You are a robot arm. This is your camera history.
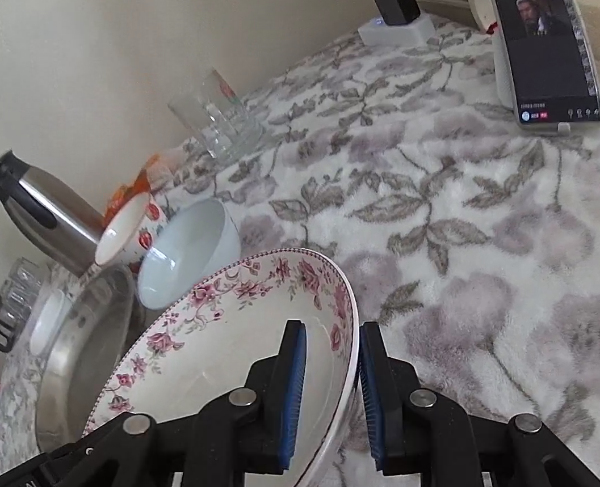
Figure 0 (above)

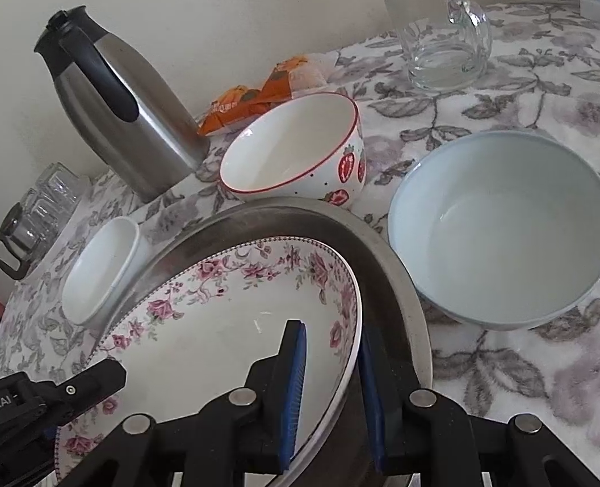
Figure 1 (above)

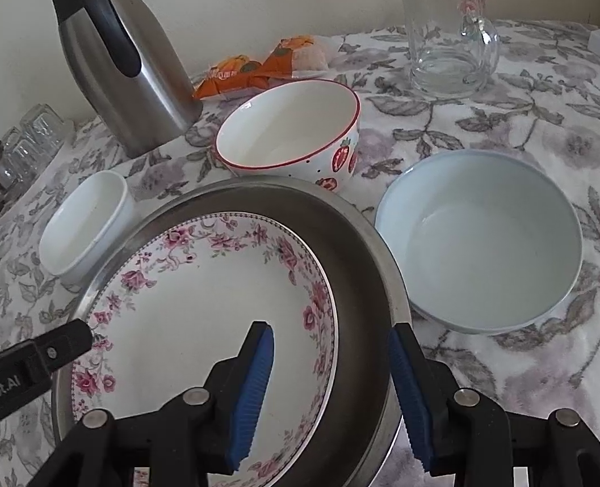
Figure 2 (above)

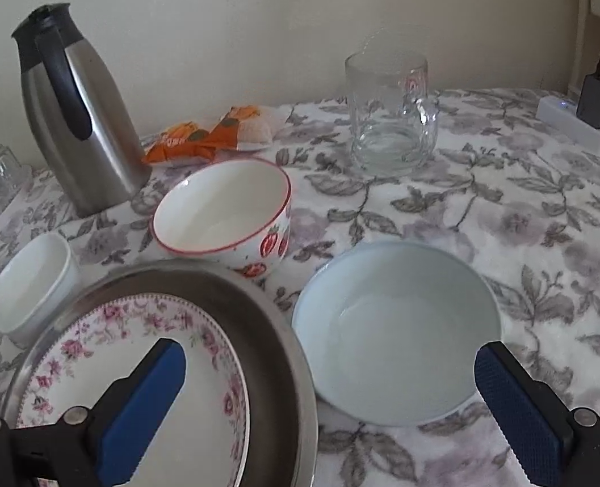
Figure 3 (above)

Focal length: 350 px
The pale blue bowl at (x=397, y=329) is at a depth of 20.3 cm.
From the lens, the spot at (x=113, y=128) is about 36.0 cm away.
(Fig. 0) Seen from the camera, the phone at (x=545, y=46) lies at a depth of 18.8 cm.
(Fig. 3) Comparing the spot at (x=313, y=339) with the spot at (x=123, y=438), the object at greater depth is the spot at (x=313, y=339).
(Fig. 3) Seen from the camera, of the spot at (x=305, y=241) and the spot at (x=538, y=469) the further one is the spot at (x=305, y=241).
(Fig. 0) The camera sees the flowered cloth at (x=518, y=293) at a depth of 16.7 cm.
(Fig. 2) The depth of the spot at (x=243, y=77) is 38.5 cm.
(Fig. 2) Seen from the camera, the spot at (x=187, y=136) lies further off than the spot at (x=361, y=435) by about 25.7 cm.
